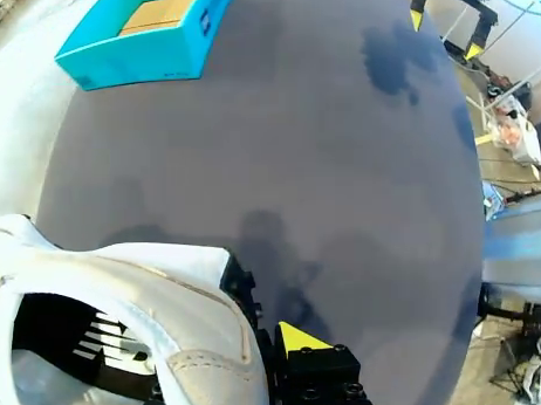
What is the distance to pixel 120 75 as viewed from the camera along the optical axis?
391 millimetres

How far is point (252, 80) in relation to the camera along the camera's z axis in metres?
0.43

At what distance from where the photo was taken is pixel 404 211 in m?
0.40

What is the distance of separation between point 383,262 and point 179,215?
34.1cm

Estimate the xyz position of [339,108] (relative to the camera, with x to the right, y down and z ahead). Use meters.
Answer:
(0.128, -0.178, 0.429)

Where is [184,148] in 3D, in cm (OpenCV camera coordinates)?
(-14.4, -9.5, 39.7)

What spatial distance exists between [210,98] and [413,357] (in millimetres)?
615

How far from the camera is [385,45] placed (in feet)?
1.59

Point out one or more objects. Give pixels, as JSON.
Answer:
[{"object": "shoe", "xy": [96, 317]}]

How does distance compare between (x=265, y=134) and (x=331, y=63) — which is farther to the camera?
(x=331, y=63)

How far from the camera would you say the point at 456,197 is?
0.41 m

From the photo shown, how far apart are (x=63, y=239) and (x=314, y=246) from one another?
465 millimetres

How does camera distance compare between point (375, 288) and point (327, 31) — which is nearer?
point (375, 288)

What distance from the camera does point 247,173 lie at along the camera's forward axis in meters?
0.39

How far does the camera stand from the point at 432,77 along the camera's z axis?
1.561ft

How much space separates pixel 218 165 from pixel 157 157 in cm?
11.1

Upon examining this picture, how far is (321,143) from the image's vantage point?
0.41m
